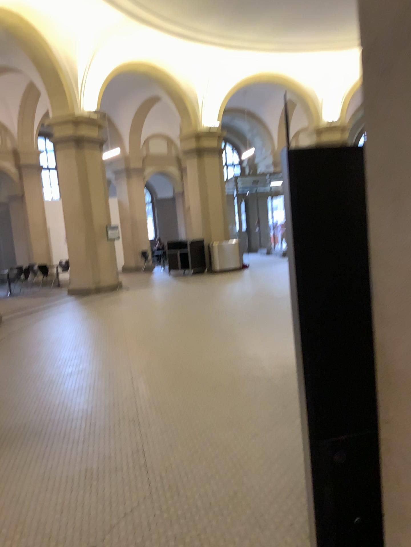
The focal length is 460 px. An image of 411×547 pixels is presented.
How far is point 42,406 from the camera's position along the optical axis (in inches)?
166

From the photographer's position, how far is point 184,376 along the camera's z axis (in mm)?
4754

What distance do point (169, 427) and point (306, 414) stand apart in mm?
1990

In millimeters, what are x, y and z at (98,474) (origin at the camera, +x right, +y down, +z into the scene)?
(-695, 1307, 2938)

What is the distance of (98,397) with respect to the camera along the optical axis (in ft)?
14.2

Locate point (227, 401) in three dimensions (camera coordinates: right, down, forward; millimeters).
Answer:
(180, 1135, 3977)

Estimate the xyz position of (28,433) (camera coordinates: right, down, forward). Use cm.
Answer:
(-143, 130, 365)

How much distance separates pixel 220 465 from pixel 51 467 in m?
1.15

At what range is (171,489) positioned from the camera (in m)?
2.70

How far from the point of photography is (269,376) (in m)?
4.58

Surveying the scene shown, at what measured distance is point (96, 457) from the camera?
10.4ft

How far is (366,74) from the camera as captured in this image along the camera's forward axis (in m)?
1.09

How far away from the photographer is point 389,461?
1.12 metres

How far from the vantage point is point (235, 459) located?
9.78ft
